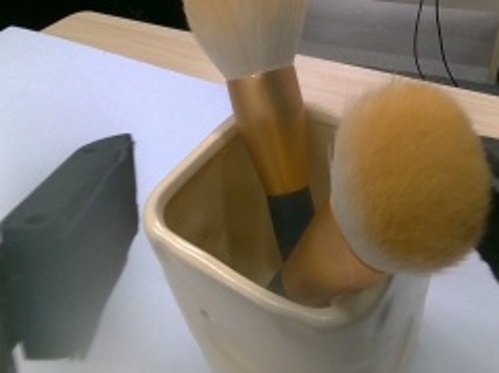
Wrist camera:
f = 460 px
Q1. Depth-wise, which is further back, the brush at pixel (397, 221) or the cream square cup?
A1. The cream square cup.

Q2. To grasp the brush at pixel (397, 221), what opening width is needed?
A2. 2.7 cm.

